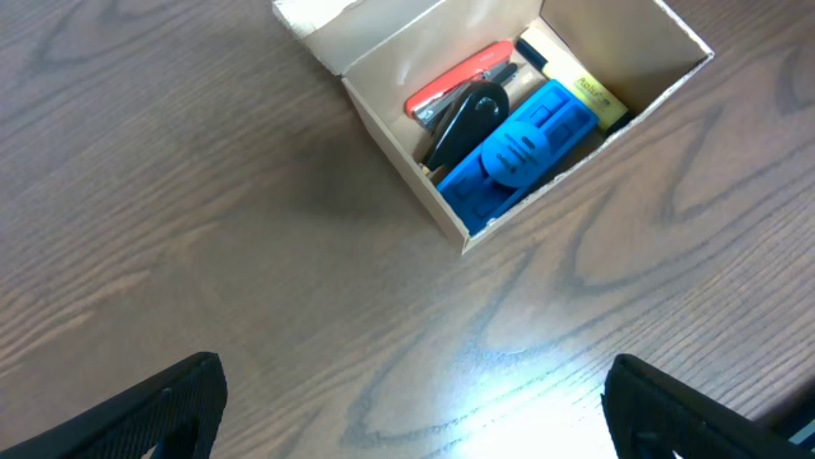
> How much farther forward along the approach axis is the box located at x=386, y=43 than the fingertips?
223 millimetres
> Whether the blue magnetic whiteboard duster is to the gripper's right. Answer yes or no.
yes
> How big is the sideways gap from the hand to the box, and which way?
16 millimetres to the left
> What's the depth to the red marker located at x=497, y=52?
345 millimetres
> Sideways move to line up with the red marker, please.
72 millimetres to the right
> Along the direction of approach, how far does the blue magnetic whiteboard duster lie ahead of the tips?
239 millimetres
